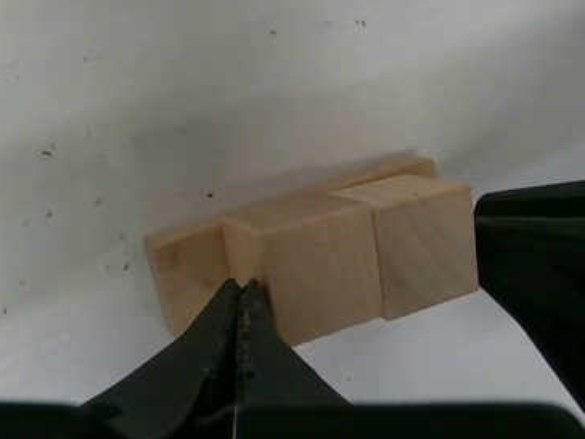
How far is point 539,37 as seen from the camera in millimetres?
221

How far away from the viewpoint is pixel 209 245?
0.167 meters

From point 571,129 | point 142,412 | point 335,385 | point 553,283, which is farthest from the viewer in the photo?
point 571,129

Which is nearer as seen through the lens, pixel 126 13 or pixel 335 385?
pixel 126 13

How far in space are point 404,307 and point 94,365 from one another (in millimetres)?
87

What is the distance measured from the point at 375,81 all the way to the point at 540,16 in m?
0.069

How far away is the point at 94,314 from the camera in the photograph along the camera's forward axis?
0.172 metres

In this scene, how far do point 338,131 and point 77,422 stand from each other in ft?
0.547

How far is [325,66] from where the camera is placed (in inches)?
7.46

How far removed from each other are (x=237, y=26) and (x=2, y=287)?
95 millimetres

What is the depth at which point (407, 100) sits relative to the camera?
203 millimetres

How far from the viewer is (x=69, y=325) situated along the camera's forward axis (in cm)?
17.0

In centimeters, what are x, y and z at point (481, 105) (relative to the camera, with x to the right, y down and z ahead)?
(6.3, -3.9, 21.6)

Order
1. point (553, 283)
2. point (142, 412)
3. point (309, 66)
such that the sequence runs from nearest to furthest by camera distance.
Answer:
point (142, 412), point (553, 283), point (309, 66)

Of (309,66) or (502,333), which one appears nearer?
(309,66)

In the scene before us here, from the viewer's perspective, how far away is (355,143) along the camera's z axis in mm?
198

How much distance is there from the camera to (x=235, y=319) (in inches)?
4.63

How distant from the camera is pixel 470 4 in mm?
207

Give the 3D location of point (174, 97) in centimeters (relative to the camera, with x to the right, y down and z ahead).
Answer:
(-3.2, -3.4, 17.2)

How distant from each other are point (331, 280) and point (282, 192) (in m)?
0.047

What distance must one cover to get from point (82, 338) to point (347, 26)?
119 mm

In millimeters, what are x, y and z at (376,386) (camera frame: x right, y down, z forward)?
(29, 57, 216)
